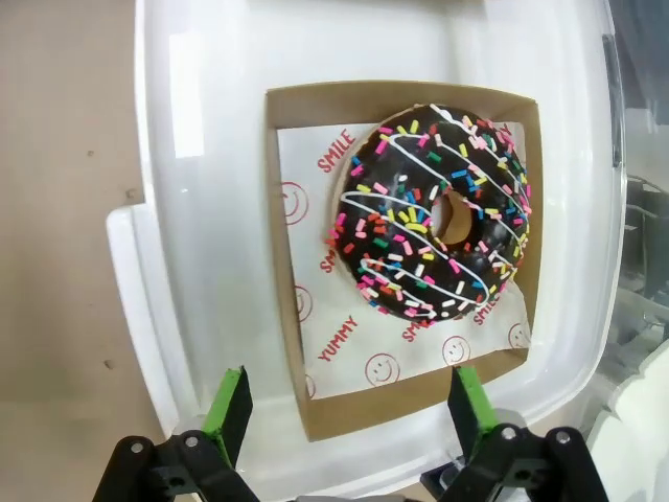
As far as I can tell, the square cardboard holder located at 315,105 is 5.6 inches from the camera.
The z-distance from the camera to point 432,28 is 5.9 inches.
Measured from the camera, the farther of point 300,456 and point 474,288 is point 300,456.
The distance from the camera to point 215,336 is 6.5 inches.
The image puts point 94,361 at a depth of 6.0 inches.
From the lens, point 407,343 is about 7.2 inches away.
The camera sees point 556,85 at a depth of 6.6 inches.
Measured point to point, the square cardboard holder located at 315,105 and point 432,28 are 2.8 inches apart.
